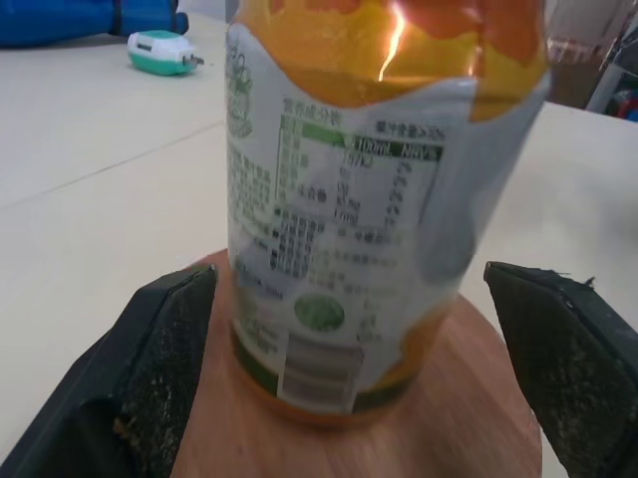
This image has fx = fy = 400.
> How big is the depth gap between the spot at pixel [60, 203] and the spot at pixel [351, 245]?
around 136 millimeters
> How far away from the viewer does the can at [379, 199] sit?
around 65 millimeters
> Could you check which is nearer to the camera, the spot at pixel [225, 408] or the spot at pixel [538, 370]?
the spot at pixel [538, 370]
> What distance is the spot at pixel [530, 404] from the camera at?
around 79 millimeters
> Which is nearer to us in this shot, the spot at pixel [161, 341] or the spot at pixel [93, 17]?
the spot at pixel [161, 341]
> Tell me how far it is between the can at [379, 199] and the spot at pixel [351, 245].
around 10 millimeters
> I need the actual distance from the spot at pixel [161, 341] to the spot at pixel [538, 370], not the on-screen one.
around 71 millimeters
